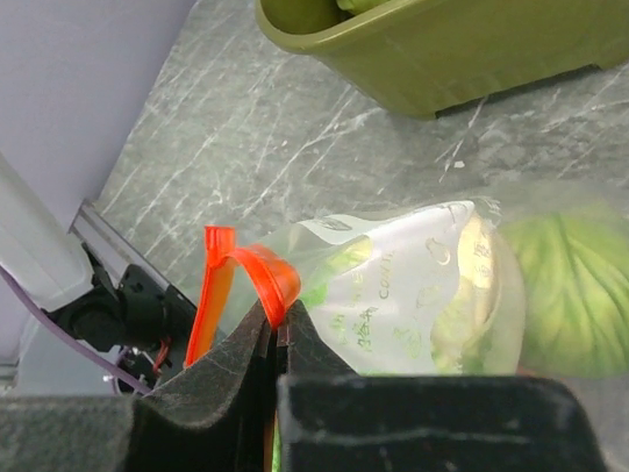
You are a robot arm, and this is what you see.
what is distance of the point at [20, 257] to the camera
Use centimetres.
Its depth is about 41.2cm.

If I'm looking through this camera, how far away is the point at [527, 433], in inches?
About 1.3in from the camera.

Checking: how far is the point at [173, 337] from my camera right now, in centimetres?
Around 56.5cm.

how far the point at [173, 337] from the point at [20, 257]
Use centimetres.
Best guess: 20.1cm.

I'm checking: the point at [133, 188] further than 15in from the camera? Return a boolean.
True

